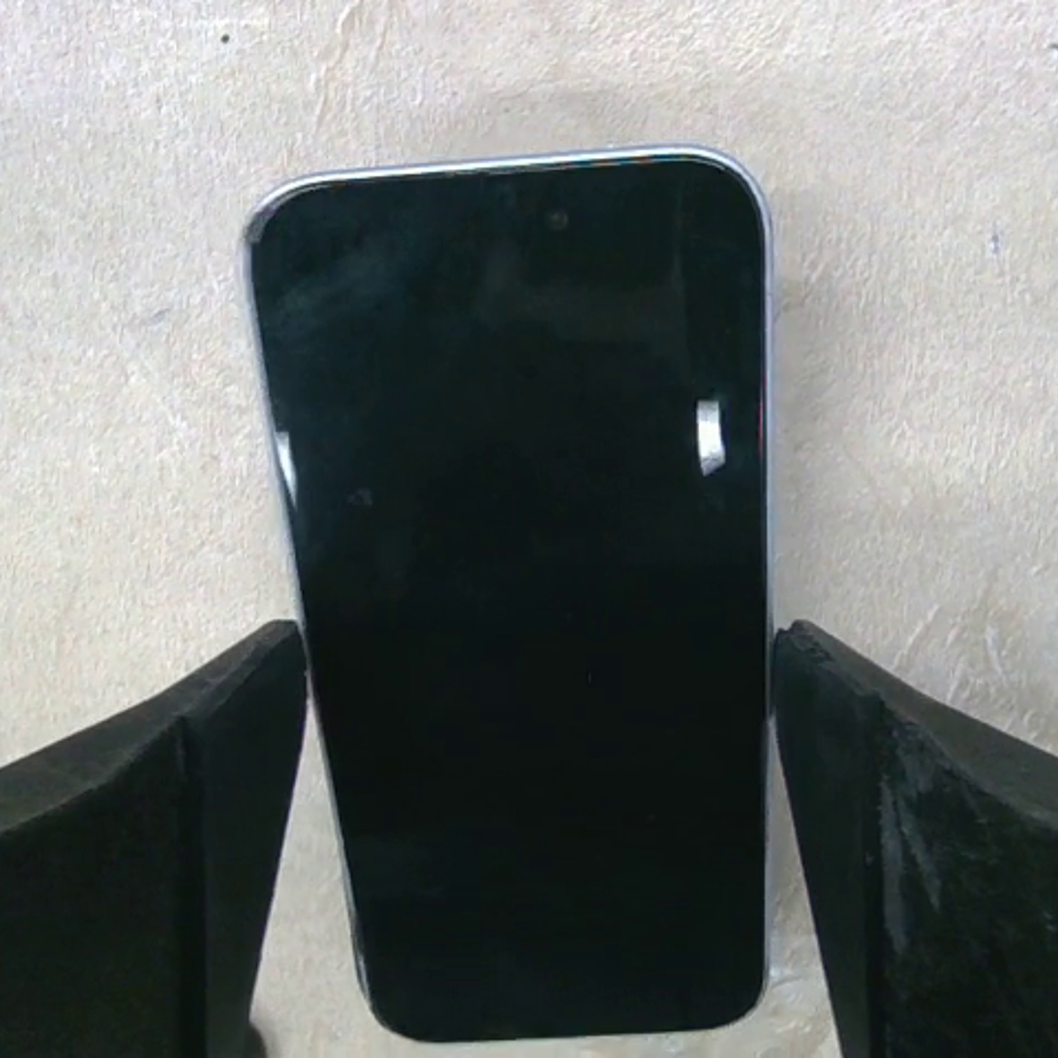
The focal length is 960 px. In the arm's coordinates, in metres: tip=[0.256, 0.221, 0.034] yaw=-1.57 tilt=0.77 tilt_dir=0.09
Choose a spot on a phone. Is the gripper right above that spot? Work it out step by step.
Phone: at (510, 307)
Going straight down, the gripper lands at: (544, 635)
Error right in the image ≈ -0.005 m
Error up in the image ≈ 0.051 m
Image right, in the arm's axes = (cos(yaw), sin(yaw)) = (cos(-1.57), sin(-1.57)) = (0.001, -1.000)
Image up, in the arm's axes = (-sin(yaw), cos(yaw)) = (1.000, 0.001)
Move = error right * image right + error up * image up = -0.005 * (0.001, -1.000) + 0.051 * (1.000, 0.001) = (0.051, 0.005) m
Goal = tip + move = (0.256, 0.221) + (0.051, 0.005) = (0.307, 0.226) m
Length of the move = sqrt(0.051^2 + 0.005^2) = 0.051 m
Lined up (within 0.02 m)? 0.051 >= 0.02, so no
